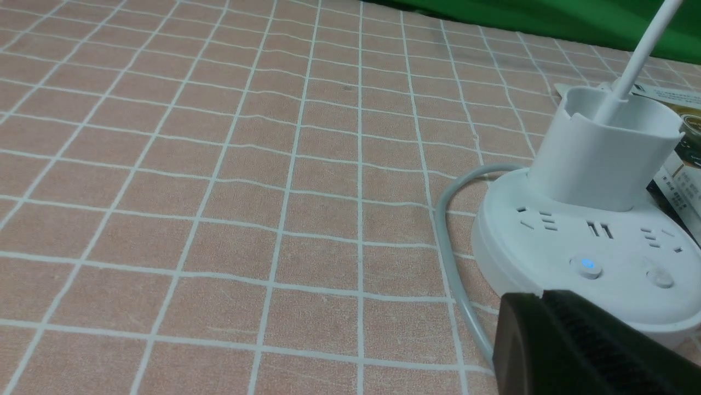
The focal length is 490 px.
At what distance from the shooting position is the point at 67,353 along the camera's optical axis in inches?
8.68

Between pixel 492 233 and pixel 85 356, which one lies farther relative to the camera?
pixel 492 233

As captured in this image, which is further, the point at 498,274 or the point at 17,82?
the point at 17,82

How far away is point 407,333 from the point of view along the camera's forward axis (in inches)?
10.00

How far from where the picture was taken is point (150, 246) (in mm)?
273

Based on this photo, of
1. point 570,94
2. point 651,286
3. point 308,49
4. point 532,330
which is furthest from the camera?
point 308,49

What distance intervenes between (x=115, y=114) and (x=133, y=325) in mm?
189

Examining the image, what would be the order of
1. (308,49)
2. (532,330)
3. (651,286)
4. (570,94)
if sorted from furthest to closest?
1. (308,49)
2. (570,94)
3. (651,286)
4. (532,330)

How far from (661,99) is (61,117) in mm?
490

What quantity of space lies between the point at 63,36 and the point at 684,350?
523 mm

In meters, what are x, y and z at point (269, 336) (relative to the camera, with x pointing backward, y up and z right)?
(-0.242, -0.065, -0.040)

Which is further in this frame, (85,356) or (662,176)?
(662,176)

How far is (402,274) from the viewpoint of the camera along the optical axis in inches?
11.21

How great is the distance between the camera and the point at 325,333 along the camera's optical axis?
0.247 metres

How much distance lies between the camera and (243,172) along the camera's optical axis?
333mm

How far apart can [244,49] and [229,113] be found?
117 millimetres

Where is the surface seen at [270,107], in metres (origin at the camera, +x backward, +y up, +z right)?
(-0.402, 0.078, -0.066)

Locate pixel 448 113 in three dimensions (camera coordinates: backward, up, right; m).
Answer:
(-0.439, 0.080, 0.085)

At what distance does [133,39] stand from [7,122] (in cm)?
15.4

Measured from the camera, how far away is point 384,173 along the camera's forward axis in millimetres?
358

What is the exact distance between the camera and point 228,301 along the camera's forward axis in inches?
9.98

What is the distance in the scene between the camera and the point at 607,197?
30.2cm

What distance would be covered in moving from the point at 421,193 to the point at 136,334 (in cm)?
19.9
